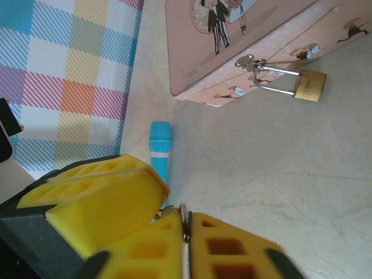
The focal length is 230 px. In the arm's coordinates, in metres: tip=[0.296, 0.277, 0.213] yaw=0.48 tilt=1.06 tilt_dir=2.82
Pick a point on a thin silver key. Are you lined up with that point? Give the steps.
Thin silver key: pixel (184, 216)
Going straight down, the gripper lands at: (351, 205)
Offset right in the image ≈ 0.006 m (as if seen from straight overhead; perspective puts the point's pixel left of the landing spot)
Offset up in the image ≈ 0.005 m (as if seen from straight overhead; perspective puts the point's pixel below the landing spot)
Image right, in the arm's axes = (cos(yaw), sin(yaw)) = (cos(0.48), sin(0.48)) = (0.887, 0.462)
Image up, in the arm's axes = (-sin(yaw), cos(yaw)) = (-0.462, 0.887)
Move = offset right × image right + offset up × image up = 0.006 × (0.887, 0.462) + 0.005 × (-0.462, 0.887) = (0.003, 0.007) m
New position = tip + move = (0.296, 0.277) + (0.003, 0.007) = (0.299, 0.284) m
Distance to move = √(0.003² + 0.007²) = 0.008 m
Lined up (within 0.02 m)? 0.008 < 0.02, so yes
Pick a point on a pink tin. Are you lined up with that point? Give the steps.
Pink tin: pixel (232, 46)
Going straight down, the gripper lands at: (351, 205)
Offset right in the image ≈ -0.057 m
Offset up in the image ≈ 0.162 m
Image right, in the arm's axes = (cos(yaw), sin(yaw)) = (cos(0.48), sin(0.48)) = (0.887, 0.462)
Image up, in the arm's axes = (-sin(yaw), cos(yaw)) = (-0.462, 0.887)
Move = offset right × image right + offset up × image up = -0.057 × (0.887, 0.462) + 0.162 × (-0.462, 0.887) = (-0.125, 0.117) m
New position = tip + move = (0.296, 0.277) + (-0.125, 0.117) = (0.171, 0.394) m
Distance to move = √((-0.125)² + 0.117²) = 0.171 m
Lined up (within 0.02 m)? 0.171 ≥ 0.02, so no
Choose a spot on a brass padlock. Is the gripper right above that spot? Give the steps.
Brass padlock: pixel (308, 86)
Going straight down, the gripper lands at: (351, 205)
Offset right in the image ≈ -0.015 m
Offset up in the image ≈ 0.121 m
Image right, in the arm's axes = (cos(yaw), sin(yaw)) = (cos(0.48), sin(0.48)) = (0.887, 0.462)
Image up, in the arm's axes = (-sin(yaw), cos(yaw)) = (-0.462, 0.887)
Move = offset right × image right + offset up × image up = -0.015 × (0.887, 0.462) + 0.121 × (-0.462, 0.887) = (-0.069, 0.100) m
New position = tip + move = (0.296, 0.277) + (-0.069, 0.100) = (0.227, 0.377) m
Distance to move = √((-0.069)² + 0.100²) = 0.121 m
Lined up (within 0.02 m)? 0.121 ≥ 0.02, so no
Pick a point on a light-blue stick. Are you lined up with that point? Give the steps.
Light-blue stick: pixel (159, 148)
Going straight down, the gripper lands at: (351, 205)
Offset right in the image ≈ -0.292 m
Offset up in the image ≈ 0.096 m
Image right, in the arm's axes = (cos(yaw), sin(yaw)) = (cos(0.48), sin(0.48)) = (0.887, 0.462)
Image up, in the arm's axes = (-sin(yaw), cos(yaw)) = (-0.462, 0.887)
Move = offset right × image right + offset up × image up = -0.292 × (0.887, 0.462) + 0.096 × (-0.462, 0.887) = (-0.303, -0.050) m
New position = tip + move = (0.296, 0.277) + (-0.303, -0.050) = (-0.007, 0.227) m
Distance to move = √((-0.303)² + (-0.050)²) = 0.307 m
Lined up (within 0.02 m)? 0.307 ≥ 0.02, so no
